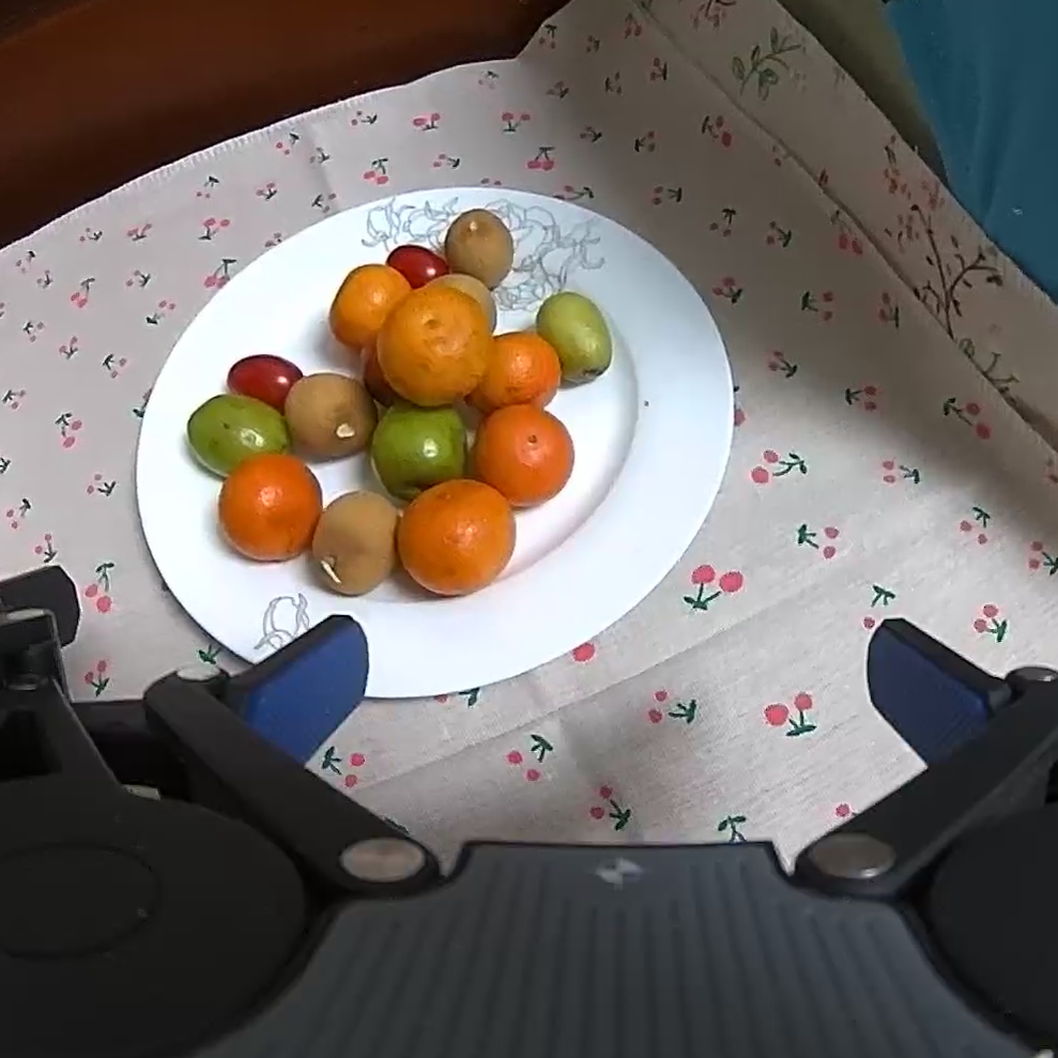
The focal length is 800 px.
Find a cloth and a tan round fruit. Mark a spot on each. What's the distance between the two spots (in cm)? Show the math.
Cloth: at (908, 397), depth ≈ 25.9 cm
Tan round fruit: at (333, 416), depth ≈ 23.7 cm
Difference across the image ≈ 18.8 cm
Depth difference = 25.9 - 23.7 = 2.2 cm
Distance = √(difference across the image² + depth difference²) = √(18.8² + 2.2²) = 18.9 cm
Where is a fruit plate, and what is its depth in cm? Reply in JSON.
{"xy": [654, 426], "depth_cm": 25.2}
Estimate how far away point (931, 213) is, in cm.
22.1
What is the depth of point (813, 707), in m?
0.206
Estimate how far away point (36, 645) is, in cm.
11.4
